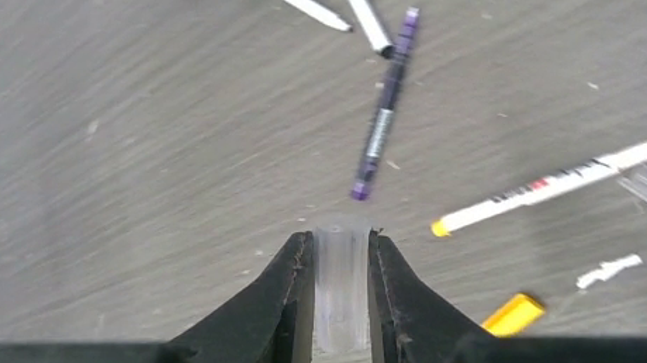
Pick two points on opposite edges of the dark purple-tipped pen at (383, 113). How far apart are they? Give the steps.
Actual span ~ 12.0 cm
Opposite edges: (358, 200), (415, 9)
Span in pixels = sqrt((415 - 358)**2 + (200 - 9)**2) = 199 px
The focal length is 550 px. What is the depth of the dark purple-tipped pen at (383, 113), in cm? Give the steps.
Depth = focal length * actual span / span in pixels = 550 * 12.0 / 199 = 33.2 cm
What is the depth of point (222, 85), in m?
0.421
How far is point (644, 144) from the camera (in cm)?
25.8
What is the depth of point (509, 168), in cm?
29.7
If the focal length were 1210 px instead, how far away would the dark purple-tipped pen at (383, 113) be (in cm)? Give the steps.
Depth = focal length * actual span / span in pixels = 1210 * 12.0 / 199 = 73.0 cm
